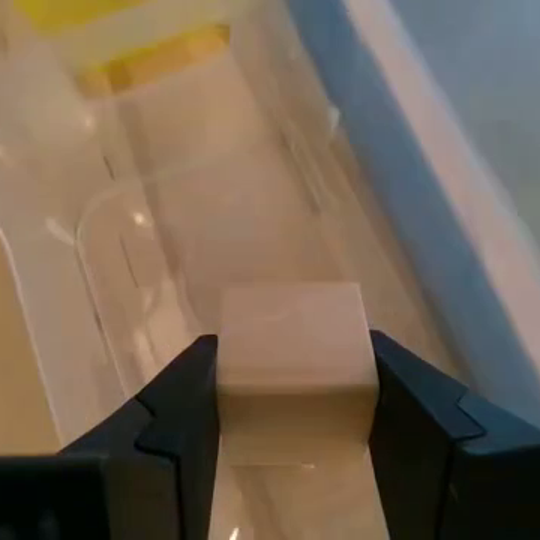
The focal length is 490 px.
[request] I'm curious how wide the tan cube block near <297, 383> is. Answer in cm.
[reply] 3 centimeters
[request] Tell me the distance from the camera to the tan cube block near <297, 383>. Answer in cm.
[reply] 9 centimeters
